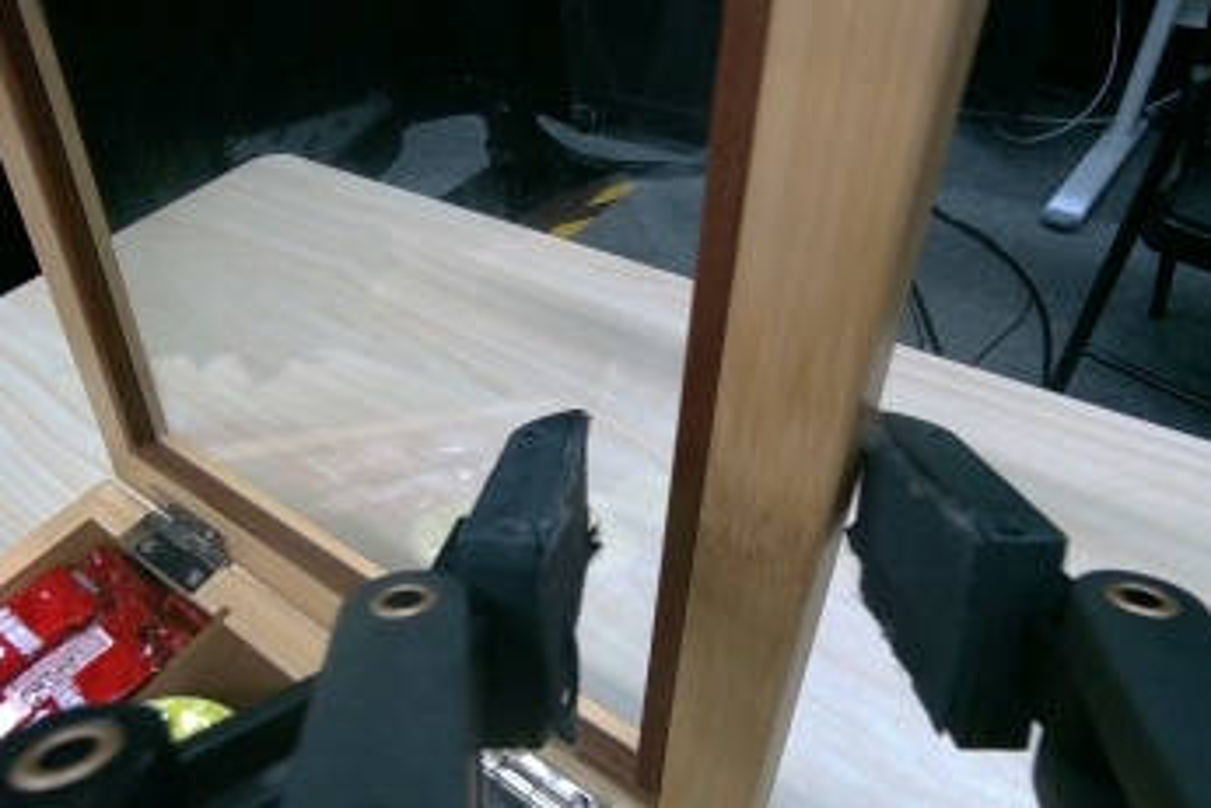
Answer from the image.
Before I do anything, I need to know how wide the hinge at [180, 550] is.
roughly 1.8cm
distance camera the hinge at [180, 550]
Estimated at 22.5cm.
